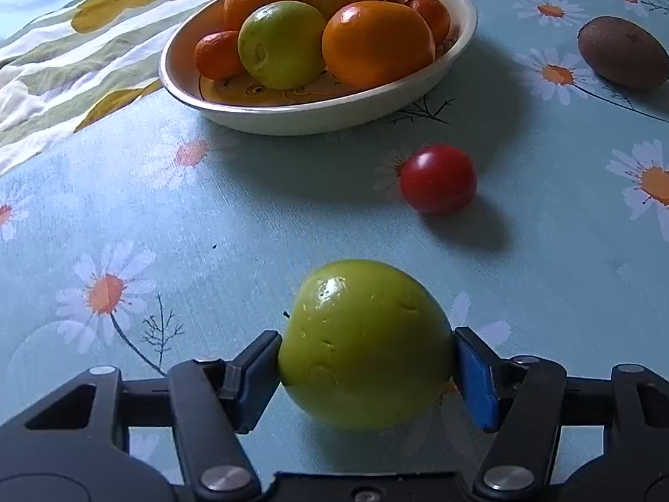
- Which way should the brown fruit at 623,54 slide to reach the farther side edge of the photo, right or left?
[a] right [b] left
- [b]
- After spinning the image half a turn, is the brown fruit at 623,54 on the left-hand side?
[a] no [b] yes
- [b]
